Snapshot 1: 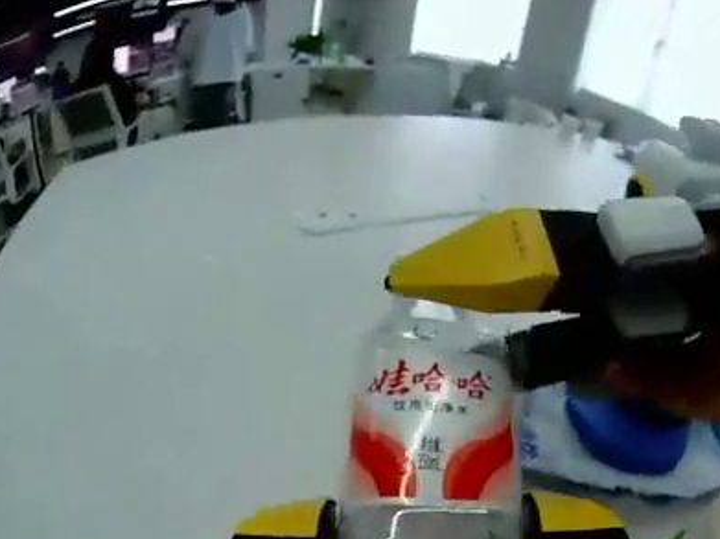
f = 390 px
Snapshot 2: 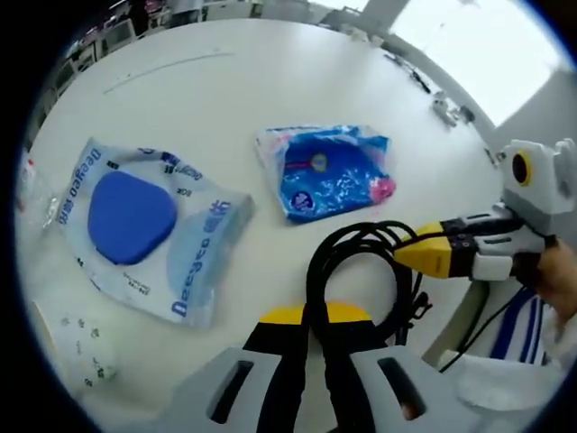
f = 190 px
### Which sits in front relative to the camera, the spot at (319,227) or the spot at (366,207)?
the spot at (319,227)

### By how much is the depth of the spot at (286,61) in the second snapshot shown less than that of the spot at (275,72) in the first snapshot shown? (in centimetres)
246.8cm

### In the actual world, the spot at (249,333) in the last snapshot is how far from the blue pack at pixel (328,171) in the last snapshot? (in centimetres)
about 15.4cm

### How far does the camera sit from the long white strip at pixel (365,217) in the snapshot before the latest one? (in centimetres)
about 45.2cm

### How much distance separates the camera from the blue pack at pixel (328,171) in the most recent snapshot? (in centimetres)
about 17.7cm

